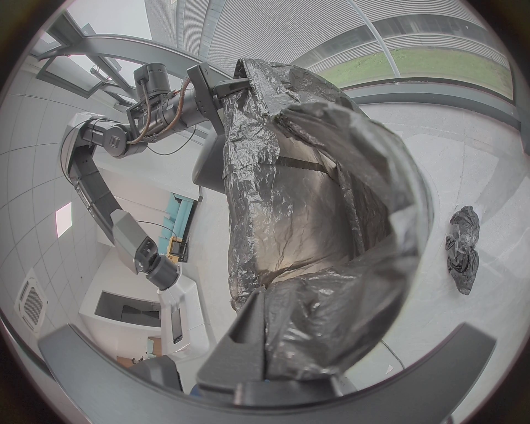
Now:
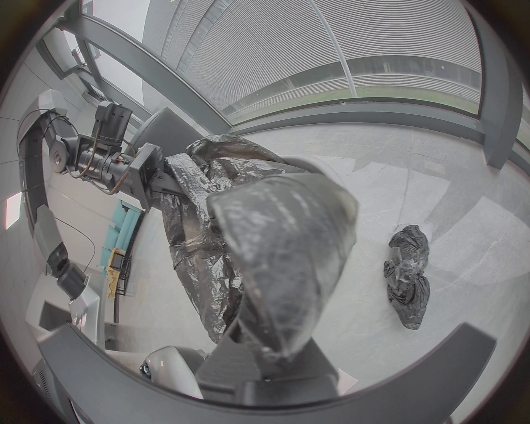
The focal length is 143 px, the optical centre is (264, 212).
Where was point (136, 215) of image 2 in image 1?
[189, 205]
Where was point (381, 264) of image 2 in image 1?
[443, 239]
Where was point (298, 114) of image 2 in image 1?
[352, 94]
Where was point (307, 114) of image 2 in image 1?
[362, 94]
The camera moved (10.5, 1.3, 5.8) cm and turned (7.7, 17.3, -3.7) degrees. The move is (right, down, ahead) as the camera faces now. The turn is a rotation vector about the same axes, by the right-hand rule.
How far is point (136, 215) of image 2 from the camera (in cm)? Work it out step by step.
Match in image 1: (189, 205)
Lens distortion: too large to triangulate
Depth ≈ 306.9 cm
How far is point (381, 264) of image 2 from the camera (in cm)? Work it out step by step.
Match in image 1: (443, 239)
Lens distortion: too large to triangulate
Depth ≈ 24.1 cm
